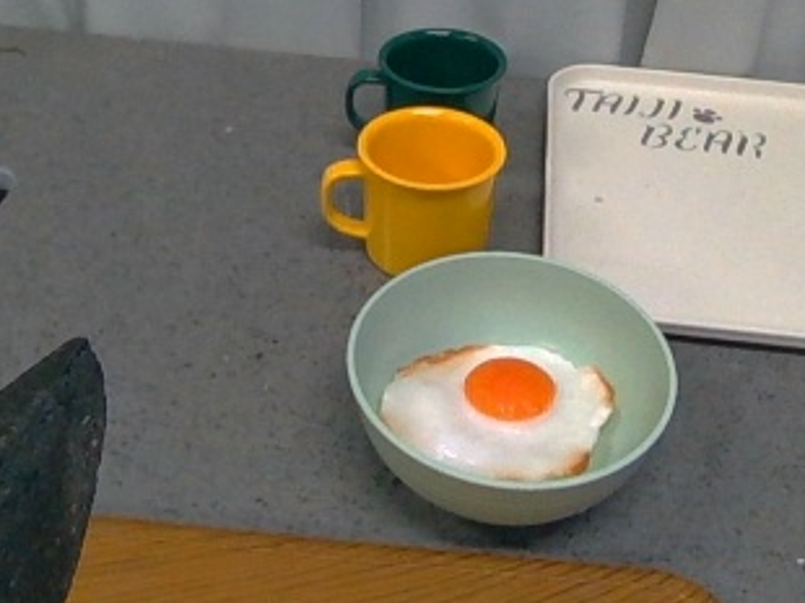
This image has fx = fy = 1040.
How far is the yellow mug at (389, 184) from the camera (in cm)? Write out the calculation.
Actual size ≈ 8.7 cm
Endpoints: (326, 170), (491, 207)
Size in the image = √((491 − 326)² + (207 − 170)²) = 169 px
Distance = focal length × actual size ÷ size in the image = 1040 × 8.7 ÷ 169 = 53.5 cm
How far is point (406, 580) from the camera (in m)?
0.387
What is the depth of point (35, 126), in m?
0.674
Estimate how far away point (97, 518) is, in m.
0.402
